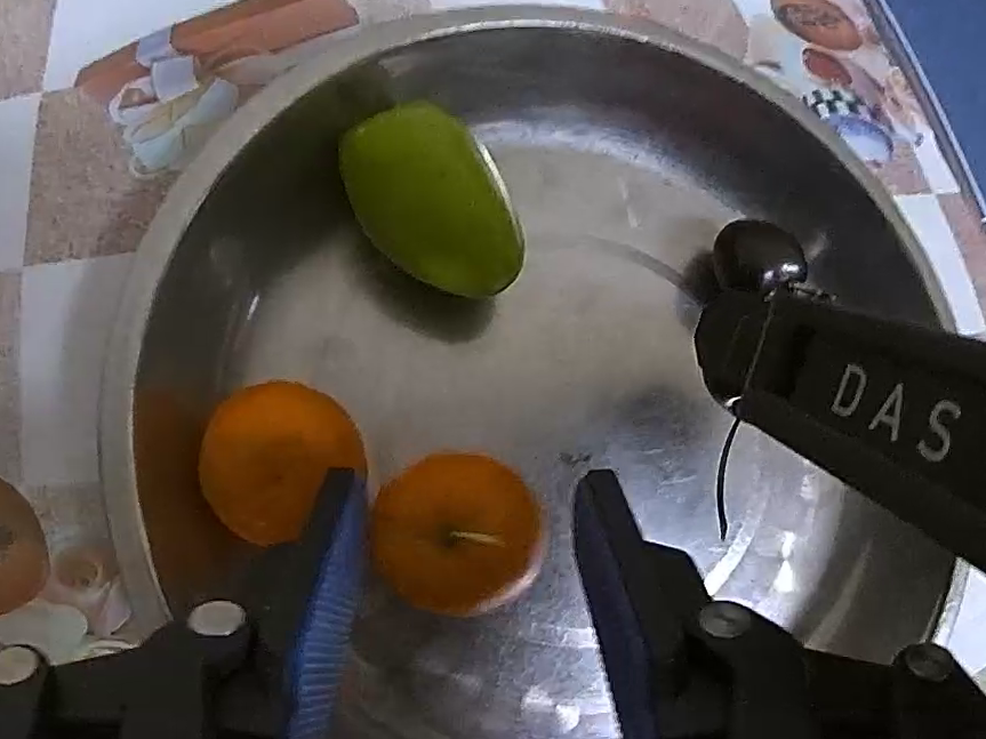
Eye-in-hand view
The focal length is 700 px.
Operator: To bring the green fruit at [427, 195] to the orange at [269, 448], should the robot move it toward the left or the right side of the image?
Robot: left
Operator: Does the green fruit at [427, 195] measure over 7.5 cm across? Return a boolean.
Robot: false
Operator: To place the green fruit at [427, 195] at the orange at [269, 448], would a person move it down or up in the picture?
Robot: down
